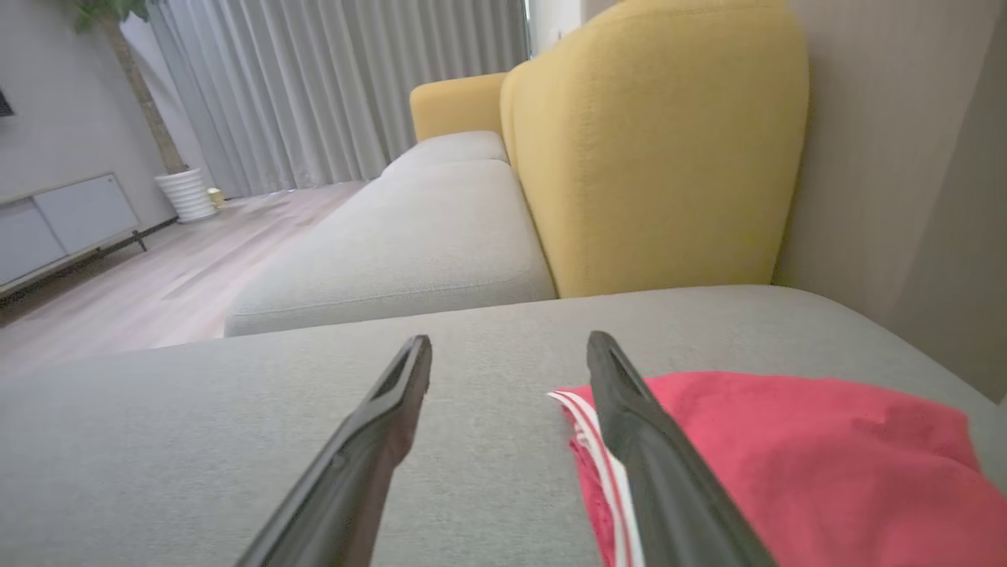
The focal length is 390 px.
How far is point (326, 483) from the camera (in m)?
0.065
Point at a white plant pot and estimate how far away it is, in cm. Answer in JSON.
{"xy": [188, 194], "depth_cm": 291.3}
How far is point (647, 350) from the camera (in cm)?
34.1
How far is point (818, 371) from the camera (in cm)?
30.2
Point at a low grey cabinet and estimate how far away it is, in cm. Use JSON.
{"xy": [71, 220], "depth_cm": 194.8}
